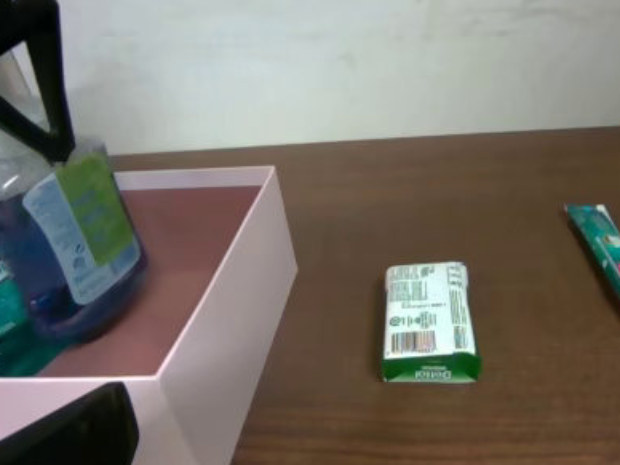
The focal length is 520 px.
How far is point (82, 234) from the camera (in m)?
0.309
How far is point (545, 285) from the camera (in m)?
0.373
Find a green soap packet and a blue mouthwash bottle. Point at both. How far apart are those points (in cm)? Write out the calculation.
Green soap packet: pixel (429, 355), depth: about 29.1 cm
Blue mouthwash bottle: pixel (48, 208), depth: about 29.3 cm
Gap across the image: about 23.1 cm
Depth gap = 29.3 - 29.1 = 0.2 cm
Distance = sqrt(gap across the image^2 + depth gap^2) = sqrt(23.1^2 + 0.2^2) = 23.1 cm
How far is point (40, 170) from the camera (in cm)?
28.9
